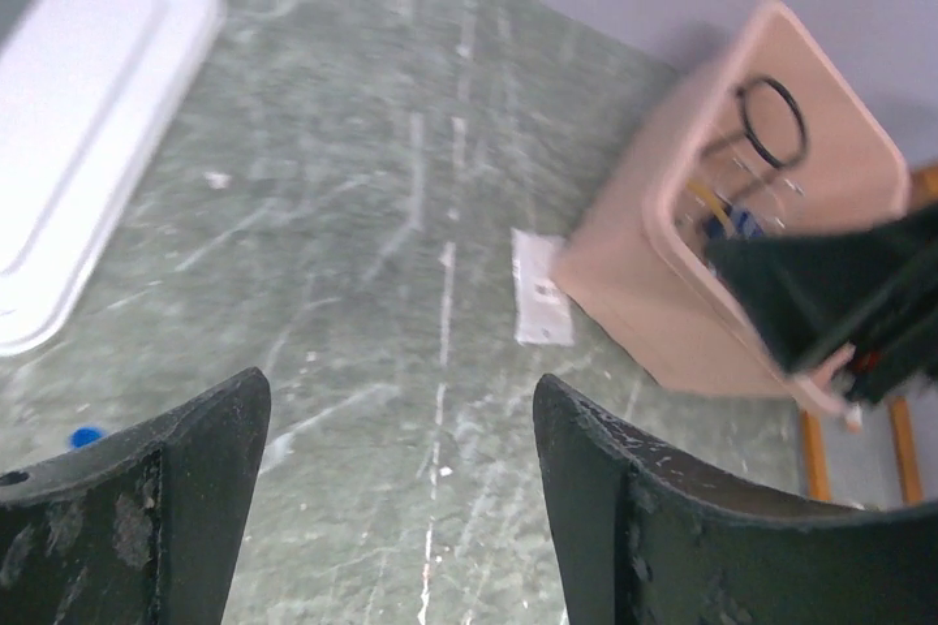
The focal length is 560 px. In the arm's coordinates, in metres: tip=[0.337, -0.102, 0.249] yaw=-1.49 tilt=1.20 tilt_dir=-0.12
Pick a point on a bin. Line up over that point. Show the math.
Bin: pixel (629, 270)
Going straight down, the gripper lands at: (248, 429)
Error right in the image ≈ 0.237 m
Error up in the image ≈ 0.114 m
Image right, in the arm's axes = (cos(yaw), sin(yaw)) = (cos(-1.49), sin(-1.49)) = (0.081, -0.997)
Image up, in the arm's axes = (-sin(yaw), cos(yaw)) = (0.997, 0.081)
Move = error right · image right + error up · image up = 0.237 · (0.081, -0.997) + 0.114 · (0.997, 0.081) = (0.133, -0.227) m
Target = tip + move = (0.337, -0.102) + (0.133, -0.227) = (0.470, -0.329) m
Length of the move = √(0.133² + (-0.227)²) = 0.263 m
Lined up before the move (within 0.02 m)? 0.263 ≥ 0.02, so no
